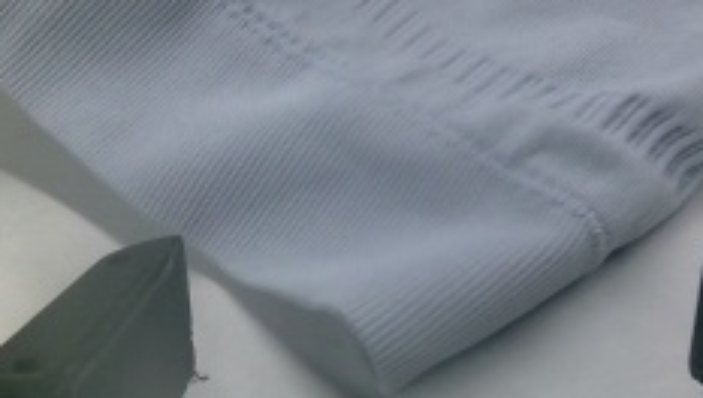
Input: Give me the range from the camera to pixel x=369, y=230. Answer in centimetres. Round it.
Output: 14 cm
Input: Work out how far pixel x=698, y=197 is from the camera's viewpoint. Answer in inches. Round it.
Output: 6 in
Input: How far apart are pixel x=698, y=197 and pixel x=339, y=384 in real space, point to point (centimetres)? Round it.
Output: 10 cm
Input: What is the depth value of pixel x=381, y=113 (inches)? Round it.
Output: 6 in
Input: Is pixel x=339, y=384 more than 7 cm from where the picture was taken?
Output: yep
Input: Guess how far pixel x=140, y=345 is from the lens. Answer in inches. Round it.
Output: 3 in
